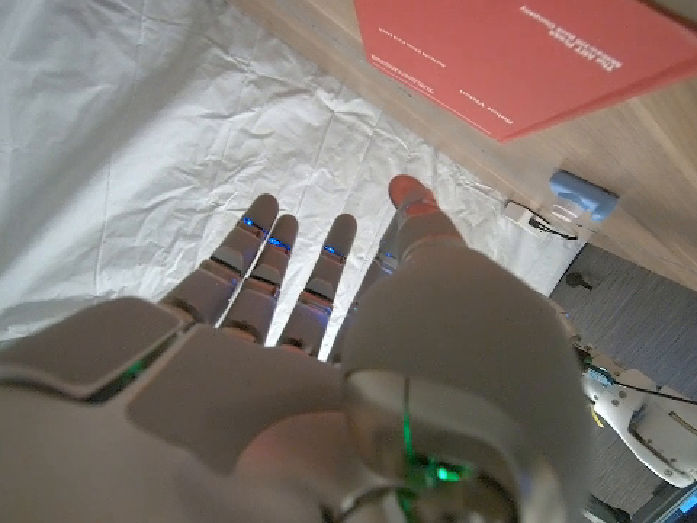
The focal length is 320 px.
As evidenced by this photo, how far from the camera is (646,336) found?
1.714 m

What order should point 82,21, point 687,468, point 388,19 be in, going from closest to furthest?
point 388,19 → point 687,468 → point 82,21

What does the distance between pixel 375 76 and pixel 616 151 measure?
355 millimetres

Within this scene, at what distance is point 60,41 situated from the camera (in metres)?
0.586

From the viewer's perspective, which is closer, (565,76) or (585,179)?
(565,76)

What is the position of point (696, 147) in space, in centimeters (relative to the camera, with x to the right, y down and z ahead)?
(24.8, -7.5, 24.0)

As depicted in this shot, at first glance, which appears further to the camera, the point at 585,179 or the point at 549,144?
the point at 585,179

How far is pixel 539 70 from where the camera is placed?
7.01 inches

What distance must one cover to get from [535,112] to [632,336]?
211.5 cm

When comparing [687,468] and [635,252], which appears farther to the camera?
[635,252]

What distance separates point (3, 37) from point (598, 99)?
862 mm

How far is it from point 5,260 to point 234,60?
647mm

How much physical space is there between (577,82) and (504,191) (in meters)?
0.832

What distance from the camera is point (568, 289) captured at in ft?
6.608

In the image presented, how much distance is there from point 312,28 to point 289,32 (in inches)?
5.08

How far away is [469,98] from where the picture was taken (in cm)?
26.8

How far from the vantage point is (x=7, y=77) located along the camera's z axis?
0.576 m

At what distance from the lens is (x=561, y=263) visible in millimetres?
1228

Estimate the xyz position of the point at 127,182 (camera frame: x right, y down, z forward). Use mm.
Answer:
(-486, -159, 694)

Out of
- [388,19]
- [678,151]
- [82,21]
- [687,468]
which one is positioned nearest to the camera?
[388,19]

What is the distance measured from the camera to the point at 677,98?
0.203 meters

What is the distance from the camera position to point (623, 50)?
13.2 cm

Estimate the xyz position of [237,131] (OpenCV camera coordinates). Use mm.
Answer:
(-249, -266, 715)
